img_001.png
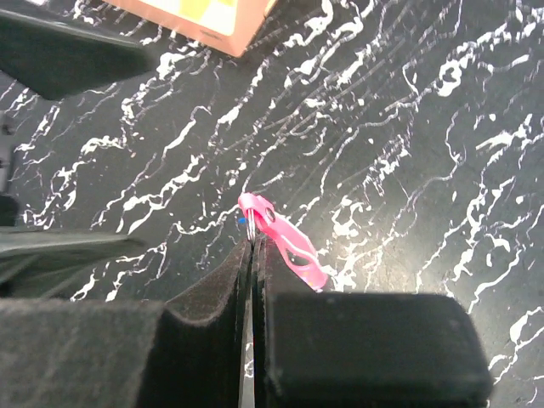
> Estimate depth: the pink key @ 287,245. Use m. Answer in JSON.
{"answer_m": 0.157}
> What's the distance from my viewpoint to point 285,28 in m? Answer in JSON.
{"answer_m": 0.419}
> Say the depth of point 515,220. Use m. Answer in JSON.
{"answer_m": 0.321}
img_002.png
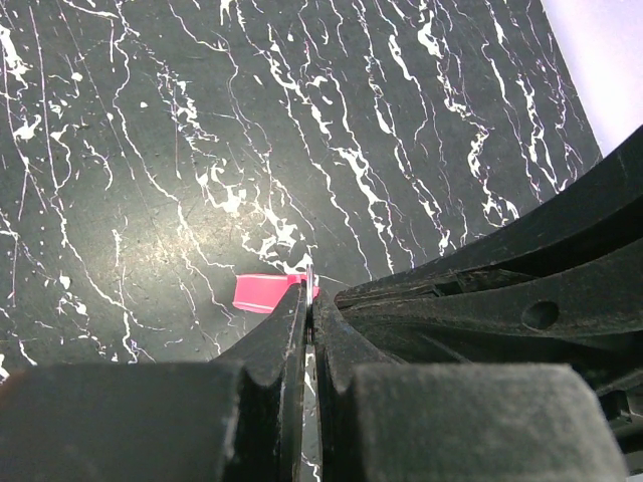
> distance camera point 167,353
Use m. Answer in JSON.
{"answer_m": 0.293}
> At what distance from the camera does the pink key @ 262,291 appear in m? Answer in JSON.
{"answer_m": 0.184}
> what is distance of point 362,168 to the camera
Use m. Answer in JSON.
{"answer_m": 0.387}
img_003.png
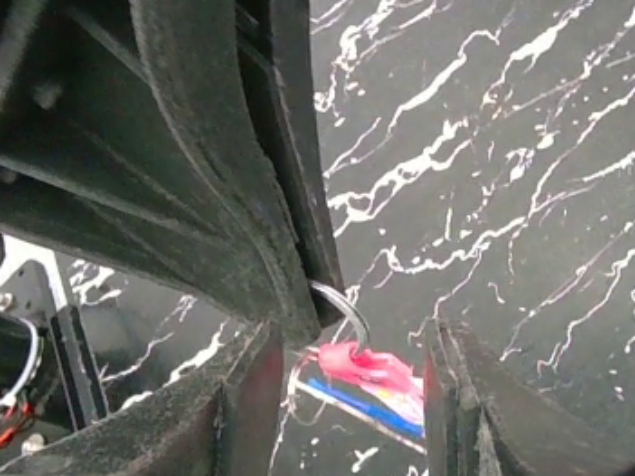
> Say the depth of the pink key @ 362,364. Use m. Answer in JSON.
{"answer_m": 0.177}
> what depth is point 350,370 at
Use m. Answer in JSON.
{"answer_m": 0.179}
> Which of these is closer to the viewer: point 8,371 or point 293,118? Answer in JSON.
{"answer": "point 293,118"}
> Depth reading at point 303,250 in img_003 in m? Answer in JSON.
{"answer_m": 0.150}
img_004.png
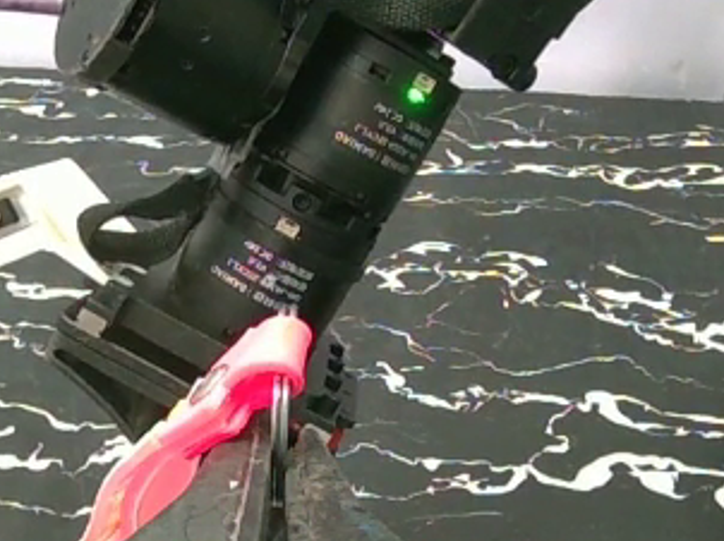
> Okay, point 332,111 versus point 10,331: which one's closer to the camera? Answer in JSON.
{"answer": "point 332,111"}
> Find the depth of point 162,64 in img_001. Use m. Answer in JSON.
{"answer_m": 0.445}
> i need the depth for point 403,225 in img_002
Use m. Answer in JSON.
{"answer_m": 0.397}
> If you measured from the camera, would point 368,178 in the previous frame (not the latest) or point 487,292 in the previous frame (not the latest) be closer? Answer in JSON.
{"answer": "point 487,292 in the previous frame (not the latest)"}
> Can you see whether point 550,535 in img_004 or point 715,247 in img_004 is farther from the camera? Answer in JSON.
{"answer": "point 715,247 in img_004"}
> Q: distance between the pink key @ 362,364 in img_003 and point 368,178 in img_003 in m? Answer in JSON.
{"answer_m": 0.258}
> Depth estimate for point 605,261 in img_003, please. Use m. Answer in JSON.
{"answer_m": 0.313}
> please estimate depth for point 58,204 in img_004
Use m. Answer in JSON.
{"answer_m": 0.304}
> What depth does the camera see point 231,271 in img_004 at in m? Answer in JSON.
{"answer_m": 0.295}
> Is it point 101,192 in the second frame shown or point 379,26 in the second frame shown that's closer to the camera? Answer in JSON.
{"answer": "point 101,192 in the second frame shown"}
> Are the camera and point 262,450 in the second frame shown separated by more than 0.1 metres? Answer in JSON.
{"answer": false}
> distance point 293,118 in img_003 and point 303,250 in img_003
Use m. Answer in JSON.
{"answer_m": 0.030}
